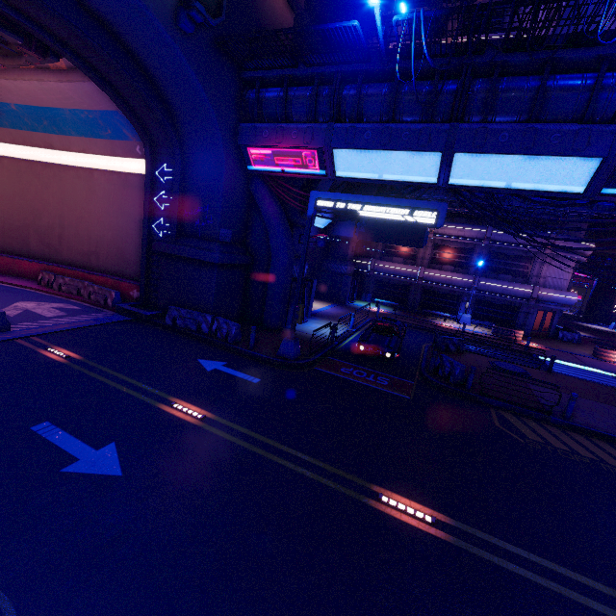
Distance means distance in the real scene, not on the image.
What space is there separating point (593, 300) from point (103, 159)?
246 ft

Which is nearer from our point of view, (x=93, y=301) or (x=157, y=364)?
(x=157, y=364)

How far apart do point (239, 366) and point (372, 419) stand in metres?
5.68

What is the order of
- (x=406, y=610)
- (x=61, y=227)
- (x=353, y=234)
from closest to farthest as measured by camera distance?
1. (x=406, y=610)
2. (x=61, y=227)
3. (x=353, y=234)

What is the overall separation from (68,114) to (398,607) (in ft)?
80.8

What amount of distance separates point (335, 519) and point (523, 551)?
3781 mm

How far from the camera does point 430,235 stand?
30422mm

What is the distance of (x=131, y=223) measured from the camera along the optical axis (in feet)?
61.4

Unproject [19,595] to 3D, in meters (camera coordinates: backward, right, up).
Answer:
(-4.20, -3.93, -3.92)

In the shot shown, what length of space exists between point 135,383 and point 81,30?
491 inches

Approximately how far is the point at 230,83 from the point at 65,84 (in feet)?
27.1

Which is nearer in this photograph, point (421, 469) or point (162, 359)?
point (421, 469)

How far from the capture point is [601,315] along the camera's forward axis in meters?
52.5

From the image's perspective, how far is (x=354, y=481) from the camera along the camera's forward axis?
7281 mm

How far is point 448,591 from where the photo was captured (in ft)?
16.9

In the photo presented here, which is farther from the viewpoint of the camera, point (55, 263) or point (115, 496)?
point (55, 263)

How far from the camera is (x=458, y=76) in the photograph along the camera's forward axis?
12.1 metres

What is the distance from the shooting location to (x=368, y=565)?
5.37 m

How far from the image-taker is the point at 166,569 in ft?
15.8

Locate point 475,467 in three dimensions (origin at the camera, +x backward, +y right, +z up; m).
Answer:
(-8.55, 4.66, -4.42)

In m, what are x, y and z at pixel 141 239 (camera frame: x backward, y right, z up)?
(-17.55, -9.46, 3.92)

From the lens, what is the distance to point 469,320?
29.4m

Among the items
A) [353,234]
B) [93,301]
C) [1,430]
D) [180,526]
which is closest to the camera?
[180,526]
